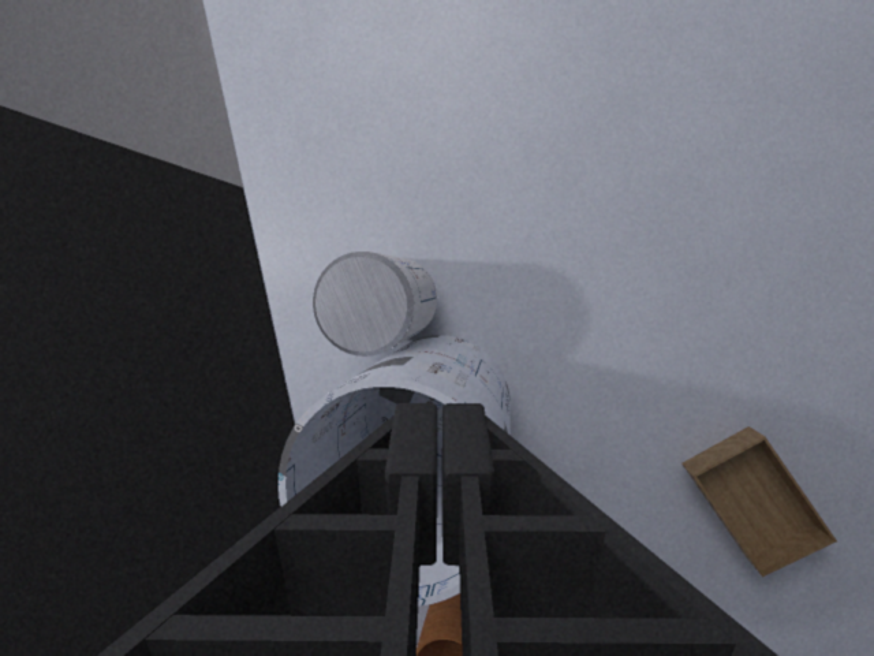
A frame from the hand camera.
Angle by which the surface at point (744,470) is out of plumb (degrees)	90
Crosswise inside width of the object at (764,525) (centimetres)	5.9
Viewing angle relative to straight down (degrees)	11
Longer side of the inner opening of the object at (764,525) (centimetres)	9.7
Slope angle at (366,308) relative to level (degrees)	0
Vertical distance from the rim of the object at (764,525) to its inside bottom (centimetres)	2.4
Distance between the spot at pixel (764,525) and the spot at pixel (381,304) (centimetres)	37.8
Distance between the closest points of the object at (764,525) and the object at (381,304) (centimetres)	25.3
